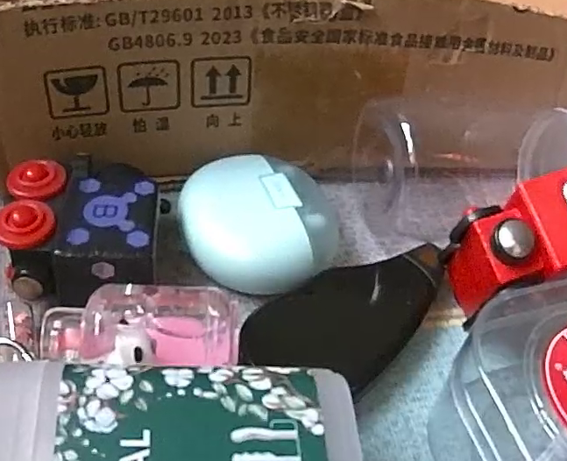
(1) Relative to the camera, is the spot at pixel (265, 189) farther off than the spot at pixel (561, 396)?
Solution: Yep
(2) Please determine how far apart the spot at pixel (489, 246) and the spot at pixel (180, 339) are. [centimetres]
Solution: Around 8.8cm
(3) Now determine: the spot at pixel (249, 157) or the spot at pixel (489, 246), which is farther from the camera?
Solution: The spot at pixel (249, 157)
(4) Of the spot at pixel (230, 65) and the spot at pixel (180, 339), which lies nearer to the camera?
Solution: The spot at pixel (180, 339)
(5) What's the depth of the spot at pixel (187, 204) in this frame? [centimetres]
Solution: Around 21.0cm
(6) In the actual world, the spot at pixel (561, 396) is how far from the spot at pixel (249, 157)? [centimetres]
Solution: Around 13.2cm
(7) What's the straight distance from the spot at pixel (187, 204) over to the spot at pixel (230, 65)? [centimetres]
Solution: Around 4.9cm
